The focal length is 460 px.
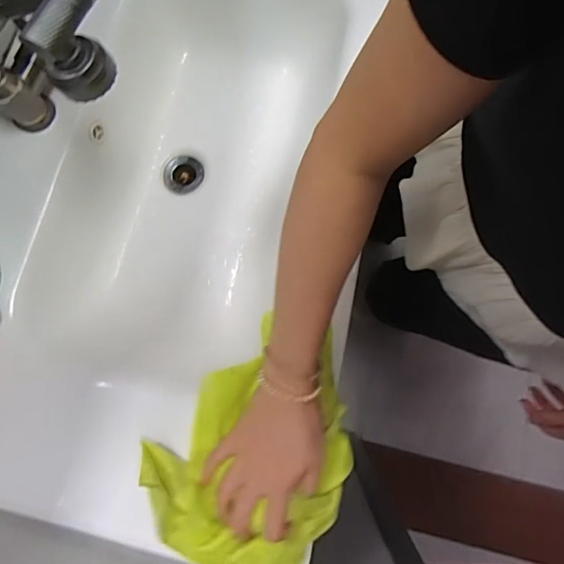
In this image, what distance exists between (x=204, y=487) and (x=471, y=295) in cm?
30.9

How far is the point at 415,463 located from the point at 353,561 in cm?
77.1

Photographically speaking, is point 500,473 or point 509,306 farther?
point 500,473

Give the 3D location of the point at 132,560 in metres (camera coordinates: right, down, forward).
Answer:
(-0.136, 0.242, 0.477)

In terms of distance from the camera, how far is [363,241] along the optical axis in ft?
1.21

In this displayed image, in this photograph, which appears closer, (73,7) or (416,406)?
(73,7)

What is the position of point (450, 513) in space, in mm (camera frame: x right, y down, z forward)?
(404, 531, 1253)

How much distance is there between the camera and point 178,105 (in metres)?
0.66

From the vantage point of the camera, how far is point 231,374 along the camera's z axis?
46.9cm

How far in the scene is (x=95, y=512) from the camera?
49.7 cm

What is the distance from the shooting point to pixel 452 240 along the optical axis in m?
0.43

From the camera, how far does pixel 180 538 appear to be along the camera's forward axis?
47.9cm

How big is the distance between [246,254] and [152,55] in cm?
32.3

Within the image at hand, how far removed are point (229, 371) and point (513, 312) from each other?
0.867 feet

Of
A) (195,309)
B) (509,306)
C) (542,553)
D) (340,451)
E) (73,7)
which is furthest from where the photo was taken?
(542,553)

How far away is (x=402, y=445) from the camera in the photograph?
1.29 m

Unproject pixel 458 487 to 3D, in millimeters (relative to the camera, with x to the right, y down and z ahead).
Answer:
(432, 478, 1262)

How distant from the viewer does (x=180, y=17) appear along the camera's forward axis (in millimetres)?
603

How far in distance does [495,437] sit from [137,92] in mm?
1226

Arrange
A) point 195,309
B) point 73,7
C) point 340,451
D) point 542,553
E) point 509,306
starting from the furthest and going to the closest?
point 542,553
point 195,309
point 340,451
point 509,306
point 73,7

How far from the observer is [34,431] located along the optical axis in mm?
502

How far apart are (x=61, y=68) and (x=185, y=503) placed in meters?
0.39

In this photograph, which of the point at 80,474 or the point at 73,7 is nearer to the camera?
the point at 73,7
